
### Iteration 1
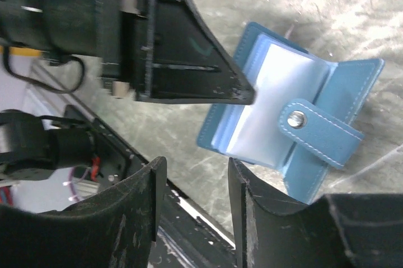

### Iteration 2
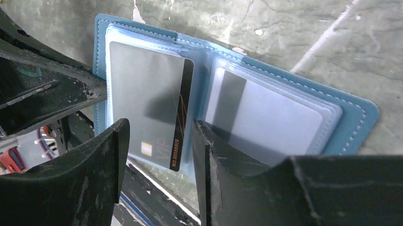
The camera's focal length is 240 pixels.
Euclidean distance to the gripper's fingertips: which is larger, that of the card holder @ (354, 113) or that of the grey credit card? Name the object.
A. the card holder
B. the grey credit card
A. the card holder
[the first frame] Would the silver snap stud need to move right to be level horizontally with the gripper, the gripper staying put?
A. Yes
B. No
B. No
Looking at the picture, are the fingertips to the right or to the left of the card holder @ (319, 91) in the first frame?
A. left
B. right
A. left
